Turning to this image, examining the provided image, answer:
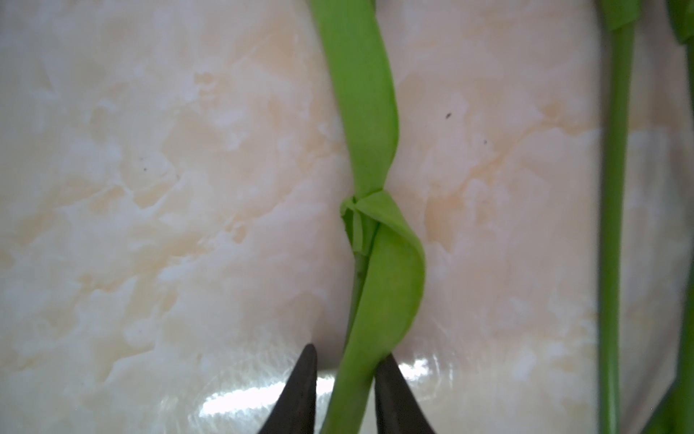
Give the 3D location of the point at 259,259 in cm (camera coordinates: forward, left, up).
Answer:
(9.4, 3.3, -1.5)

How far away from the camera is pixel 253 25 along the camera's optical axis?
8.6 centimetres

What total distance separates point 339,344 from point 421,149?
78mm

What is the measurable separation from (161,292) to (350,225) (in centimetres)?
7.9

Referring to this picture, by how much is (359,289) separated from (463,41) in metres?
0.09

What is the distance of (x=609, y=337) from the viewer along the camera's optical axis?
93 mm

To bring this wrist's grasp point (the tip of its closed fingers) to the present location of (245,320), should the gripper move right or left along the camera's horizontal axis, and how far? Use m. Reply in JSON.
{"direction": "left", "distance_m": 0.039}

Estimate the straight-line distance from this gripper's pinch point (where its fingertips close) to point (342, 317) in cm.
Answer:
1.4

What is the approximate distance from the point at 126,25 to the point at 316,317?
122 mm

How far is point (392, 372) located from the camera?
0.250 ft

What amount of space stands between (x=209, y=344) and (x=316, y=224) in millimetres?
63

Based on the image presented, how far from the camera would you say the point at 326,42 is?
3.31 inches

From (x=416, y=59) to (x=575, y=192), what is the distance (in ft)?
0.25

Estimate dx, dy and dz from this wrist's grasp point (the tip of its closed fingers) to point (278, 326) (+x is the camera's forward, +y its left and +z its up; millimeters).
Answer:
(3, 25, 10)

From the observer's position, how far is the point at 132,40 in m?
0.09

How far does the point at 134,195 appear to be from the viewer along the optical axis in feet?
0.30

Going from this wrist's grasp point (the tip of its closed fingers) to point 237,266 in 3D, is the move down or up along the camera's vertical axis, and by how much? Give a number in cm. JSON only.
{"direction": "up", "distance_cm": 3.3}

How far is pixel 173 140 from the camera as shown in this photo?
0.296ft

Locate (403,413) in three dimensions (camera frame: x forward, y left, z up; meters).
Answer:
(0.062, -0.015, -0.047)

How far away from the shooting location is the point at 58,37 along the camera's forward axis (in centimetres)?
8.7

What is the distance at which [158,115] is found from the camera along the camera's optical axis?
0.09 m

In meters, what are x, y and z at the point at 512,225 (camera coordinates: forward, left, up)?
(0.092, -0.064, -0.002)
